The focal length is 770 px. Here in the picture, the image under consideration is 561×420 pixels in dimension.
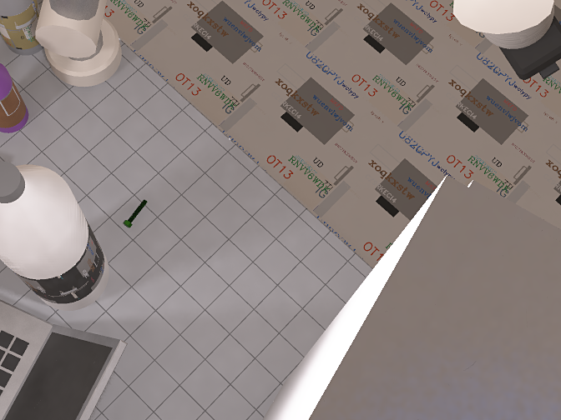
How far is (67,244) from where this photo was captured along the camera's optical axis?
0.69 meters

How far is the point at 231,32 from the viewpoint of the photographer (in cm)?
172.1

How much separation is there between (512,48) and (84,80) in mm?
518

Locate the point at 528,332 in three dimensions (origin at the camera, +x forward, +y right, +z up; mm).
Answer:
(243, 78, -39)

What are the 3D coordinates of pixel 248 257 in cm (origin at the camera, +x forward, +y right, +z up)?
(92.2, -3.8, -5.6)

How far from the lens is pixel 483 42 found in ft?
5.79

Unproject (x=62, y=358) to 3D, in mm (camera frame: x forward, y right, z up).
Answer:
(788, -224, -153)

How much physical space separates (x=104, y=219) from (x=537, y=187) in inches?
41.59

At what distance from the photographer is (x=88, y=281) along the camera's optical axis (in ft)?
2.69

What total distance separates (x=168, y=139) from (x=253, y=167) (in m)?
0.11

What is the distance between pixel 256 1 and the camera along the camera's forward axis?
1.75 m

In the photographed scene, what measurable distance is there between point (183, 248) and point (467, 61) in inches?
41.53

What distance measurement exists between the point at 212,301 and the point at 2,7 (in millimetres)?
417

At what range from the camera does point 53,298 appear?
0.82 m

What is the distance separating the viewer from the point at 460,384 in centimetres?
23.6

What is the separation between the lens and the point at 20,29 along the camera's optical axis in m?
0.93

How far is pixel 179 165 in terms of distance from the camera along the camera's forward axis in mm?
953

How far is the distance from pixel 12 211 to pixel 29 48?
413mm
